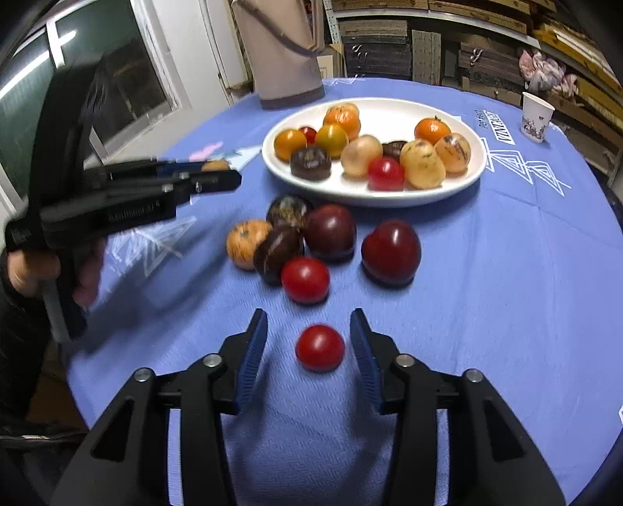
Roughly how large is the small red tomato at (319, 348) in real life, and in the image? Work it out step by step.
Real size ≈ 2.8 cm
Edges: (294, 348), (345, 348)
Apparent size = 345 − 294 = 51 px
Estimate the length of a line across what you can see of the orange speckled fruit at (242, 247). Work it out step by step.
Real size ≈ 3.8 cm
Edges: (235, 265), (254, 219)
Apparent size = √((254 − 235)² + (265 − 219)²) = 50 px
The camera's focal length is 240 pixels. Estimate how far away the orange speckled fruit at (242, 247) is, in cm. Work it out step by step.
Distance from the camera = focal length × real size ÷ apparent size = 240 × 3.8 ÷ 50 = 18.2 cm
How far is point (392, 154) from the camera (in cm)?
21.2
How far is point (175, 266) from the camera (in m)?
0.212
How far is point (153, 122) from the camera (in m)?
1.027
